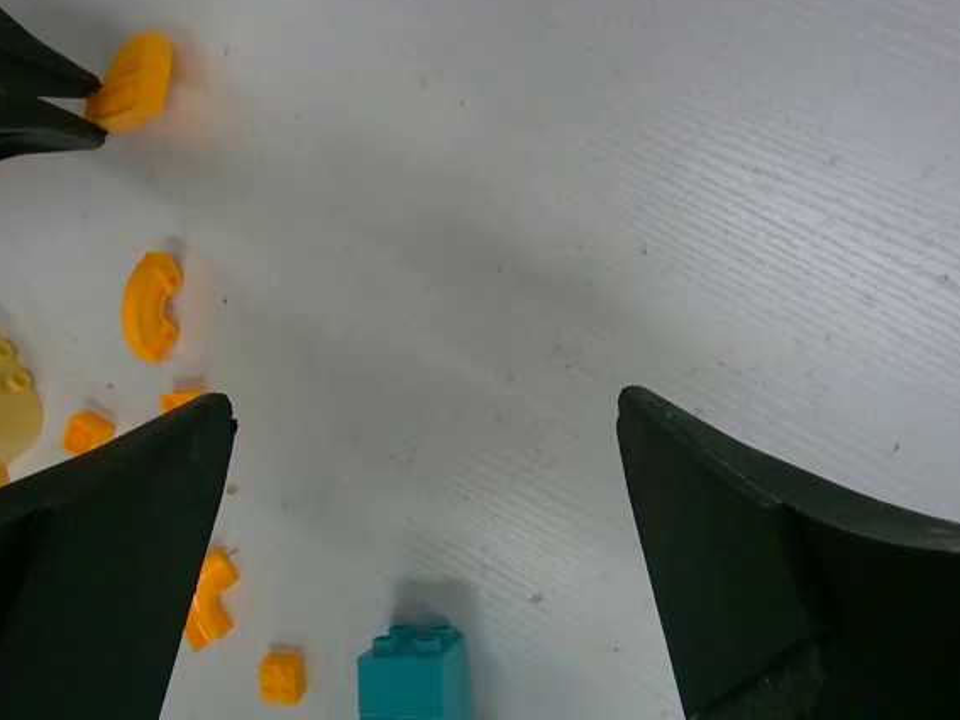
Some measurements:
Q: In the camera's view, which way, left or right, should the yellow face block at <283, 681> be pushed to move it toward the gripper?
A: right
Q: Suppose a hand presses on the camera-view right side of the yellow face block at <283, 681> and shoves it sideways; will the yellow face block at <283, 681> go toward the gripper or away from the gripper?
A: away from the gripper
